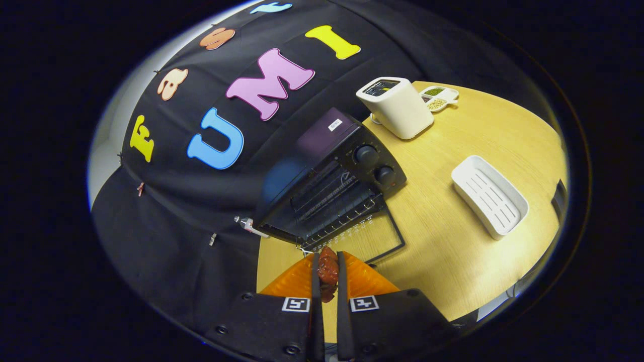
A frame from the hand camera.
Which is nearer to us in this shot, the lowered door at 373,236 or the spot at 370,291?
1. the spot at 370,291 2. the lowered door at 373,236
1.
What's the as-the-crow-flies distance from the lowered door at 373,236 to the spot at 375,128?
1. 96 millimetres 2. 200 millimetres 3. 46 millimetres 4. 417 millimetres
4.
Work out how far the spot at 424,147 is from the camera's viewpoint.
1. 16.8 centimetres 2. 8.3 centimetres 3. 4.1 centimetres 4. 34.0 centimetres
4.
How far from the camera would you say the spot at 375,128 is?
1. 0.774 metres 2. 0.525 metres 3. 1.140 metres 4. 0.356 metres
2.
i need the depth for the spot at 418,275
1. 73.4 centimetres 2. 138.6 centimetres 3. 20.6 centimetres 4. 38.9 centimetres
3.
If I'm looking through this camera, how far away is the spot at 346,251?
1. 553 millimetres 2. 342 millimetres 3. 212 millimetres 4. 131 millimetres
2.
